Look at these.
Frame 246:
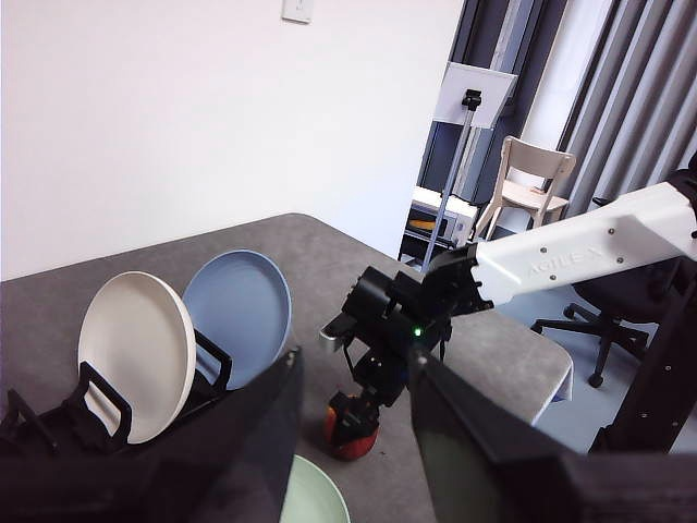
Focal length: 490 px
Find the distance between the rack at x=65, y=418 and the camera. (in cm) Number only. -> 60.0
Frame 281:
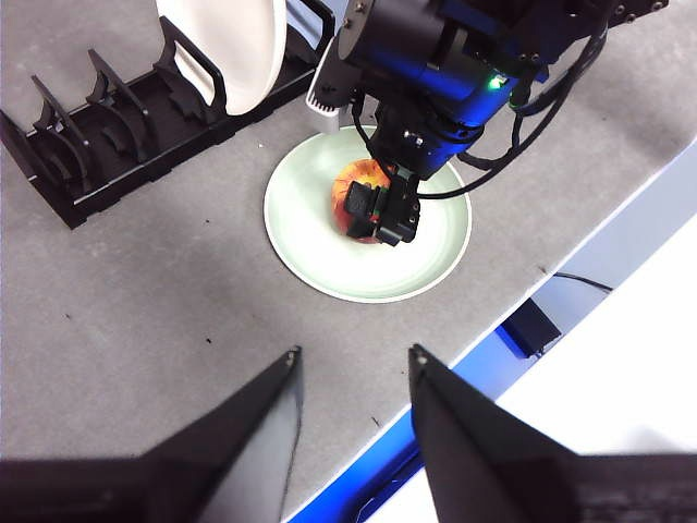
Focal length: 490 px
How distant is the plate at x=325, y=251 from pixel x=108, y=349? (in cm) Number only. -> 20.7
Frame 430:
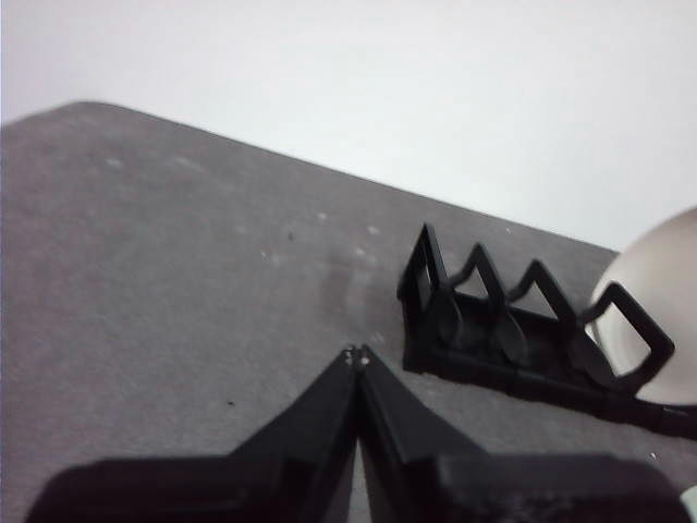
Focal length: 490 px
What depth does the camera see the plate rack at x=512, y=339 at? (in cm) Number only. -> 42.5
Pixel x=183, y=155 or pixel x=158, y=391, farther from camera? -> pixel x=183, y=155
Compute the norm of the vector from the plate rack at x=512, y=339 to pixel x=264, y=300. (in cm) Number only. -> 21.3
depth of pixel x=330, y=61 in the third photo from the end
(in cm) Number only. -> 119.5
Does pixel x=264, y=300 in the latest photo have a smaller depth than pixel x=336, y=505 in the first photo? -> yes
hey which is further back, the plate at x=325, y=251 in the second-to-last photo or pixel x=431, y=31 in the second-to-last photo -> plate at x=325, y=251 in the second-to-last photo
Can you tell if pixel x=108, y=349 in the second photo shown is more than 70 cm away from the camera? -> no
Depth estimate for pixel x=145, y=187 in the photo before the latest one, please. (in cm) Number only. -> 49.8
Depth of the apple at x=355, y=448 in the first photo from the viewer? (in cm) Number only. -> 62.7
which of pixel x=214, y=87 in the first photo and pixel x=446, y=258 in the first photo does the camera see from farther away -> pixel x=214, y=87 in the first photo
